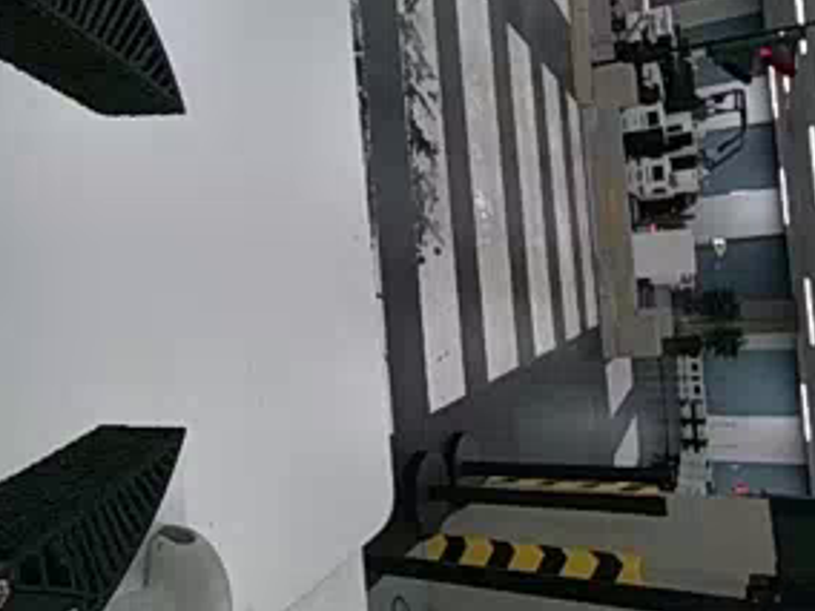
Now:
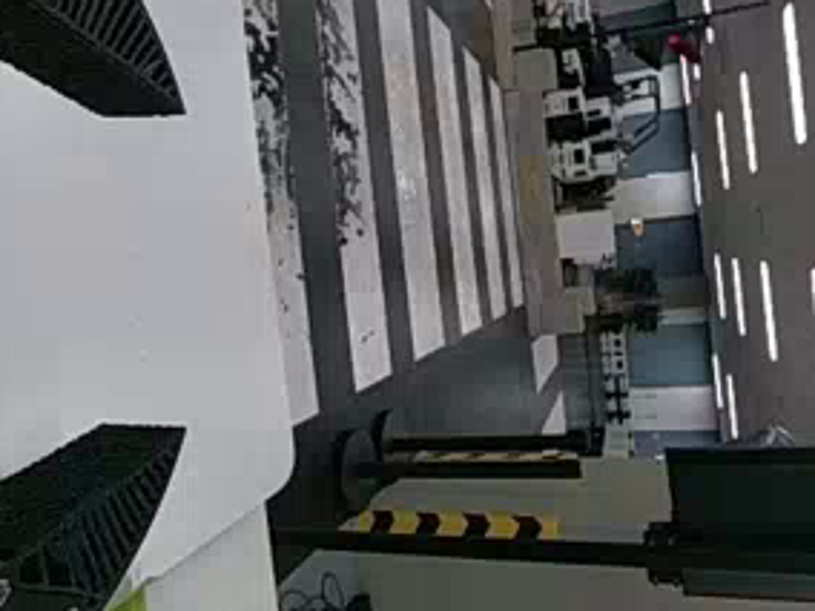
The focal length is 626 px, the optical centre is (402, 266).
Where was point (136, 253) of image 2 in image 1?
[252, 294]
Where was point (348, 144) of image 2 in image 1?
[427, 162]
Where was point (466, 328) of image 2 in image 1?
[540, 350]
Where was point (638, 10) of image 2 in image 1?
[721, 21]
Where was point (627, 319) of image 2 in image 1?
[705, 343]
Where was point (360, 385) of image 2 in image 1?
[434, 407]
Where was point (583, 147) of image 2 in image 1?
[663, 163]
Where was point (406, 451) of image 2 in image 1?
[477, 475]
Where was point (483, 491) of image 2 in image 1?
[558, 522]
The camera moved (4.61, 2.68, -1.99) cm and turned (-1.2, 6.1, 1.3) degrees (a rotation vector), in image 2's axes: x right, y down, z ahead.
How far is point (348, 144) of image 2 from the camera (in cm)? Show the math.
Match in image 1: (427, 162)
Lens distortion: small
Without the rotation = (427, 162) rotated by (1.2, -6.1, -1.3) degrees = (358, 149)
Shift in x = 358 - 348 = 10 px
Pixels from centre = 358 - 402 = -44 px
Depth = (focal length * move right - pixels from centre * move ahead) / shift = (626 * 4.61 - (-44) * (-1.99)) / 10 = (2885.86 - 87.56) / 10 = 2798.3 / 10 = 279.8 cm
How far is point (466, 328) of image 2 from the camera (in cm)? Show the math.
Match in image 1: (540, 350)
Lens distortion: small
Without the rotation = (540, 350) rotated by (1.2, -6.1, -1.3) degrees = (473, 333)
Shift in x = 473 - 466 = 7 px, too small to triangulate
Depth by eye: about 427.9 cm
